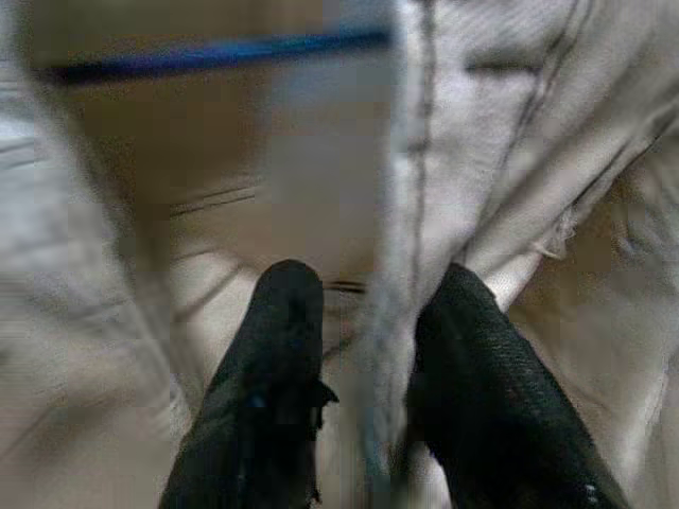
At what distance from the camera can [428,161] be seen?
69 millimetres

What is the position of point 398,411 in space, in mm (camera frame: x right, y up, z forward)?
(10, -28, 69)

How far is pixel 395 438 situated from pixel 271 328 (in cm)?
2.7

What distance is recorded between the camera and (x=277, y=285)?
7.4 cm

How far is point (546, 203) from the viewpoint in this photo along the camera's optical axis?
9.5cm

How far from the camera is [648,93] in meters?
0.085

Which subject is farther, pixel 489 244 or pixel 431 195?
pixel 489 244

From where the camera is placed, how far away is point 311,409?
0.068m

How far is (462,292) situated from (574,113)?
41mm

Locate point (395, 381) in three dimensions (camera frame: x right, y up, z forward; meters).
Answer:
(0.009, -0.023, 0.070)

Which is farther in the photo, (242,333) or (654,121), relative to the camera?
(654,121)

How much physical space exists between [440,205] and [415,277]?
1.3 centimetres

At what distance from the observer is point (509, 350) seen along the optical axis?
0.205 feet

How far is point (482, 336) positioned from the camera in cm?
6.6

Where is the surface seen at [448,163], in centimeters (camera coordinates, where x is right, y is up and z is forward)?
(1.8, 1.3, 6.9)

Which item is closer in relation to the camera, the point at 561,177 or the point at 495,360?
the point at 495,360

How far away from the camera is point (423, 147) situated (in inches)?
2.69

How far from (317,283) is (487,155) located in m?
0.036

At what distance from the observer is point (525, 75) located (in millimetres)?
82
